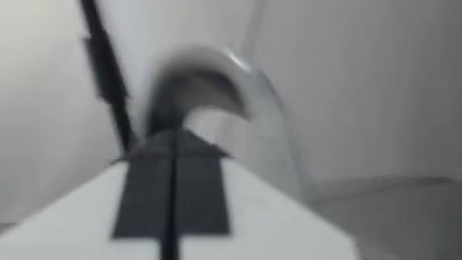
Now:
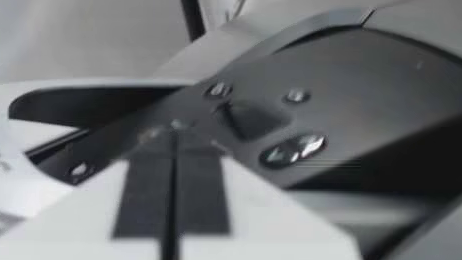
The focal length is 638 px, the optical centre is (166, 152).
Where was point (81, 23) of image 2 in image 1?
hidden
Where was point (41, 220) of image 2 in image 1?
on the gripper
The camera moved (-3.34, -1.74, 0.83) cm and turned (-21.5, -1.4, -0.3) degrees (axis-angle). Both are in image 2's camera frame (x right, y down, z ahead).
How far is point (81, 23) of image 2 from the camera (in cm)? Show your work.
Same point in image 1: hidden, so can't triangulate
Depth ~ 85.0 cm
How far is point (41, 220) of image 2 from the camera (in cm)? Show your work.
Same point in image 1: it moves with the camera, so can't triangulate
Depth ~ 7.8 cm
